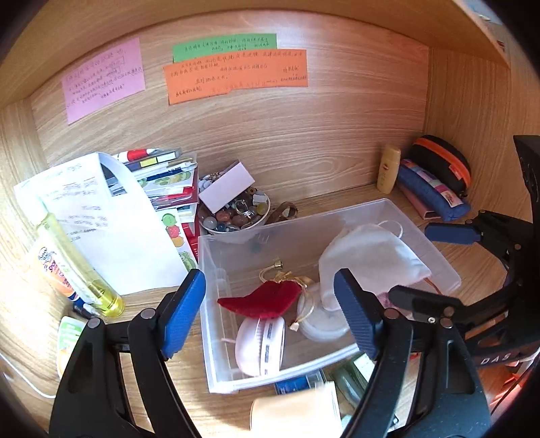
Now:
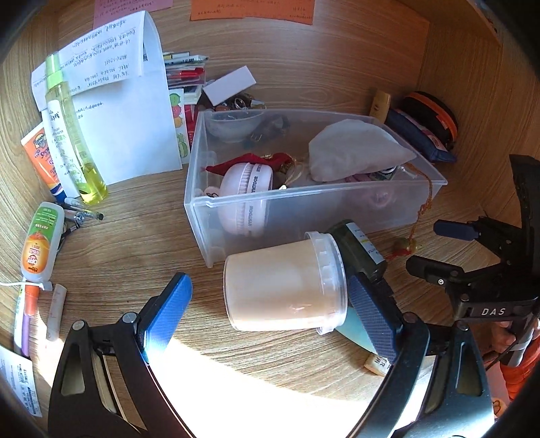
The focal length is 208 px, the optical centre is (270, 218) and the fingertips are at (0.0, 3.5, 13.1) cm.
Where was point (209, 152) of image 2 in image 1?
[217, 270]
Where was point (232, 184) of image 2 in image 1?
[246, 346]
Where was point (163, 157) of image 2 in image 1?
[170, 274]
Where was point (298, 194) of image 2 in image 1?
[308, 370]
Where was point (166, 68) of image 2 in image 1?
[149, 194]
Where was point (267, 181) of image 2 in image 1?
[279, 343]
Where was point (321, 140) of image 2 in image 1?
[331, 259]
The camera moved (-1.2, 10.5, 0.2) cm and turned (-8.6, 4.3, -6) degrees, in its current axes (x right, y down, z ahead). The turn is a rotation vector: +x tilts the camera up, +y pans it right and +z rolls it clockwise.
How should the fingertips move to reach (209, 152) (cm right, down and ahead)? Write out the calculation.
Same point in image 1: (217, 270)
Lens distortion: too large to triangulate
Depth by eye ≈ 25.1 cm
Right of the camera ≈ -7.9 cm
Down from the camera ≈ -8.5 cm
From the fingertips = (right, down, depth) - fingertips = (-7.9, -8.5, 25.1) - (0.0, 3.5, 13.1) = (-7.9, -12.0, 12.0) cm
Between the fingers? no
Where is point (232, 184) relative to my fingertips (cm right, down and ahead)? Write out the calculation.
Same point in image 1: (246, 346)
Lens distortion: too large to triangulate
Depth by eye ≈ 14.8 cm
Right of the camera = (x - centre x) × depth / focal length = (232 - 270) × 14.8 / 208 = -2.7 cm
Down from the camera = (y - centre y) × depth / focal length = (184 - 218) × 14.8 / 208 = -2.4 cm
From the fingertips = (right, down, depth) - fingertips = (-2.7, -2.4, 14.8) - (0.0, 3.5, 13.1) = (-2.7, -5.9, 1.7) cm
Between the fingers? no
